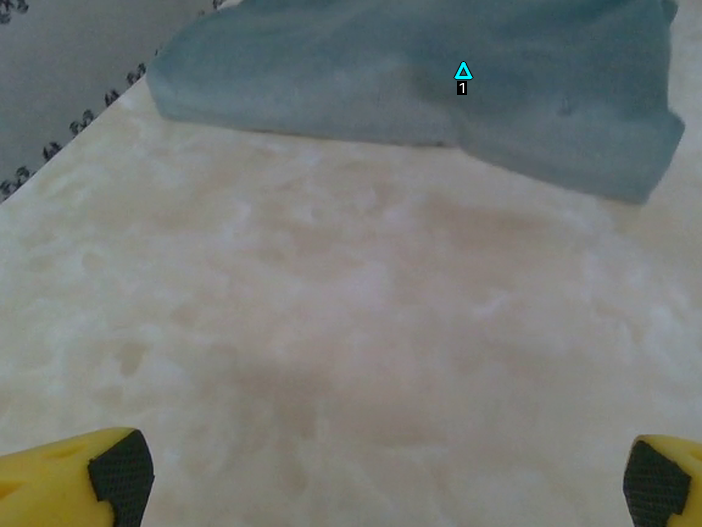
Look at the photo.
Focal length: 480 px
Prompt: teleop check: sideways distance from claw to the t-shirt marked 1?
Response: right: 3 centimeters

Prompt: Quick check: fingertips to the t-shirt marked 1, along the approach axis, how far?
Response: 16 centimeters

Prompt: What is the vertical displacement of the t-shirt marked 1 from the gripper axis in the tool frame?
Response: up: 6 centimeters

